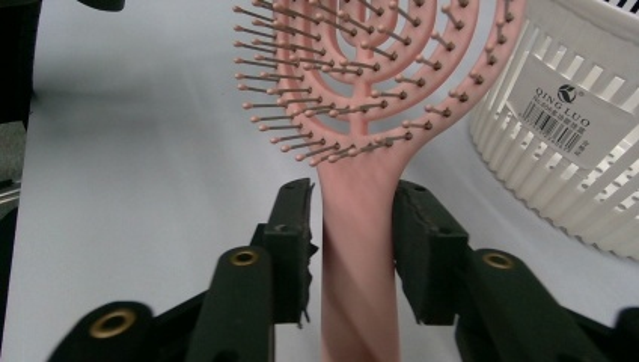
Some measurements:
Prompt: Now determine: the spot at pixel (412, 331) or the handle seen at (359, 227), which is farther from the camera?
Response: the spot at pixel (412, 331)

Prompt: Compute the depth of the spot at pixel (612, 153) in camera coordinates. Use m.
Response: 0.128 m

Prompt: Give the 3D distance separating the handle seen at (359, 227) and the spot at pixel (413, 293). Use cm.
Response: 2.0 cm

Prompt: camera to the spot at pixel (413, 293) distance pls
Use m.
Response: 0.077 m

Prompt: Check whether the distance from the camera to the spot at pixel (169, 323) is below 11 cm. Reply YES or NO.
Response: YES

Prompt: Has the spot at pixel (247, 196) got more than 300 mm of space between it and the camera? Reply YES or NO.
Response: NO

